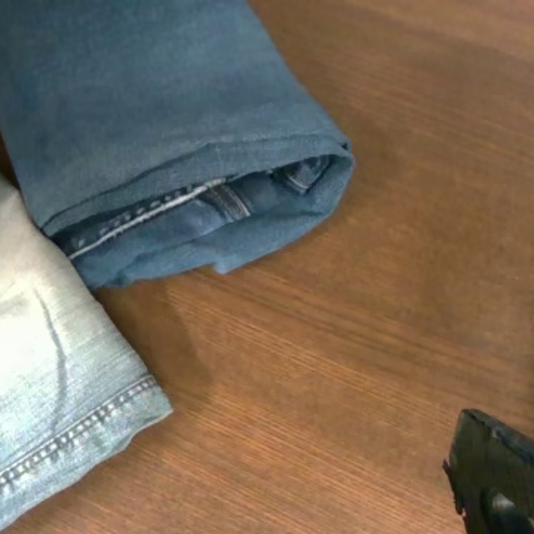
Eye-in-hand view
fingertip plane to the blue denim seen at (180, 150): 0.198 m
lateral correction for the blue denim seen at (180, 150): left
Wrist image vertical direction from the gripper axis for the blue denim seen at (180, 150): up
